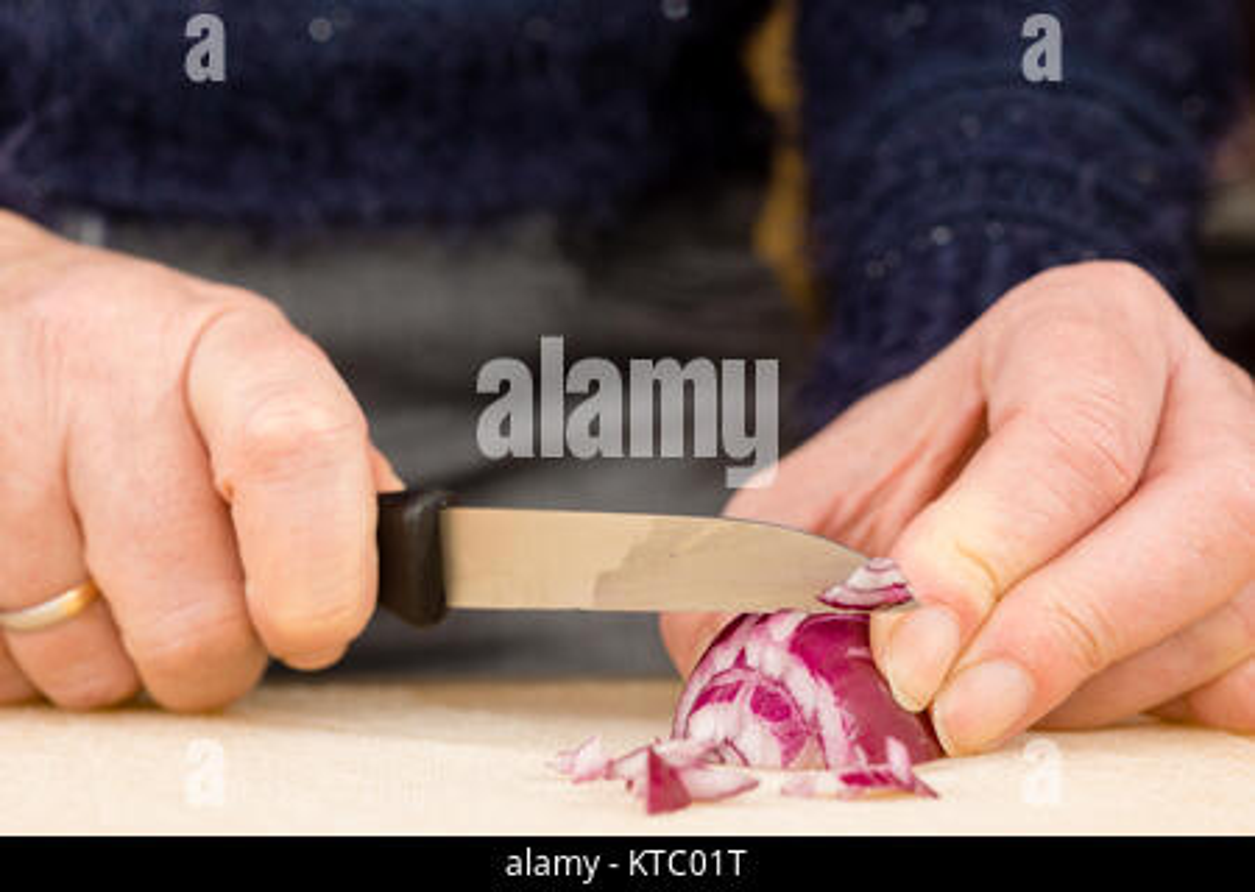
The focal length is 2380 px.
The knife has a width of 0.02m.
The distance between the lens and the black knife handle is 0.47m.
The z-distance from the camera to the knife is 0.47m.
